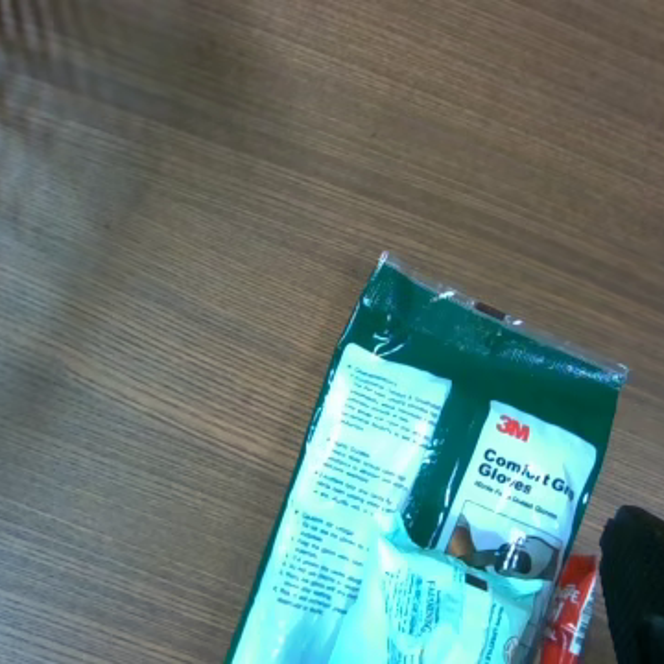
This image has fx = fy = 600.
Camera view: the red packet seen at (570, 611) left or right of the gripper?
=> right
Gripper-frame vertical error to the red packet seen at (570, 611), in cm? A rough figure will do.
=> You'd move 14 centimeters down.
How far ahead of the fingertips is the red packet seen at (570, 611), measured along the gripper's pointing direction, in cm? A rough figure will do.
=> Close to 10 centimeters.
